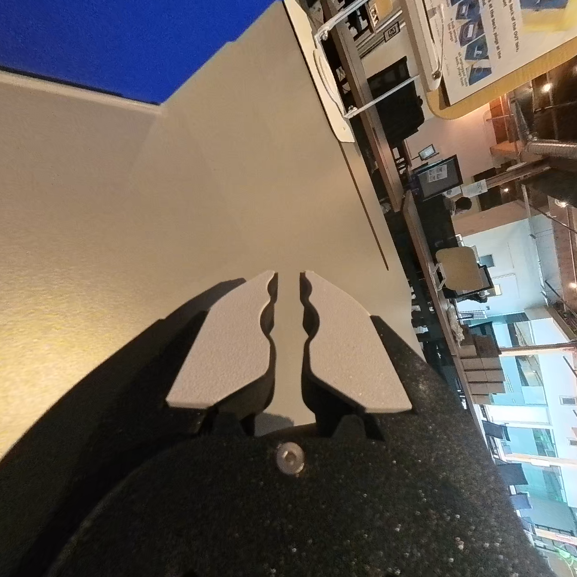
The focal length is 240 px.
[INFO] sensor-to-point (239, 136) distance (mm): 189
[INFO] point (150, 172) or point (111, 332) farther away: point (150, 172)
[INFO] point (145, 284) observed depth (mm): 106
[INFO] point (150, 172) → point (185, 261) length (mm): 46
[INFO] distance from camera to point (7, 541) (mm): 62
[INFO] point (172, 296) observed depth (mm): 114
